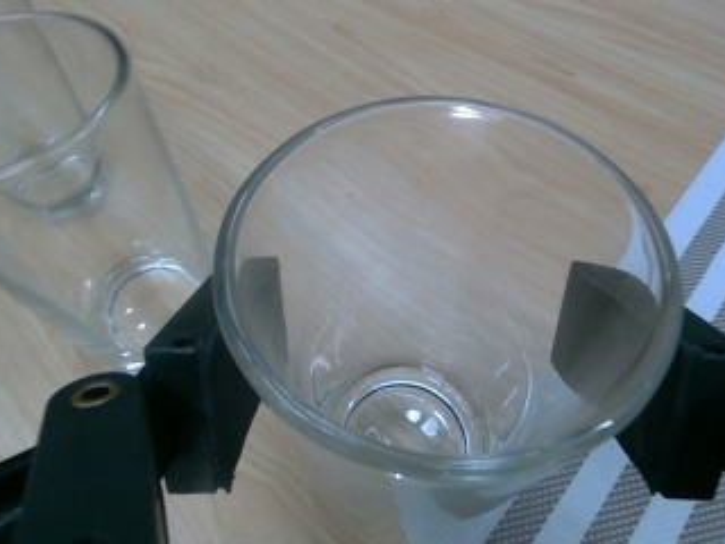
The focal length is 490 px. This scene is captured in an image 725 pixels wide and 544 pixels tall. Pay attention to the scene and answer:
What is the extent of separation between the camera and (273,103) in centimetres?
27.8

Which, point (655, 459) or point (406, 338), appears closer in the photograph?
point (655, 459)

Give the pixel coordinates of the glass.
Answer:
[447, 282]

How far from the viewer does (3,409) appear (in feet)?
0.604

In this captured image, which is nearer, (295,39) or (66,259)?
(66,259)

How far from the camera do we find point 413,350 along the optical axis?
16.8cm

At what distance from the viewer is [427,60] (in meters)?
0.299

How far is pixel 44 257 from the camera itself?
12.4 centimetres

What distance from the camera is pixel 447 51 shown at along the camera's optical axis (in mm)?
304

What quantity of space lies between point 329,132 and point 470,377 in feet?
0.348

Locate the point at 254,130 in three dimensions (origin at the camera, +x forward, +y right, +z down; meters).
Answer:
(0.266, -0.058, -0.076)

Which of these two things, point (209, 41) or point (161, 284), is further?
point (209, 41)

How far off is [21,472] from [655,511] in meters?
0.178

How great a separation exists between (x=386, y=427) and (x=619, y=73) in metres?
0.256

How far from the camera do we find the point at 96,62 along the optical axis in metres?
0.131

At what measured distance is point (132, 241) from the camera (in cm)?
13.9

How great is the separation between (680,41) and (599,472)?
284 millimetres

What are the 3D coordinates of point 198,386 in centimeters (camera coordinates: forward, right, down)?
(7.3, -2.4, 1.7)
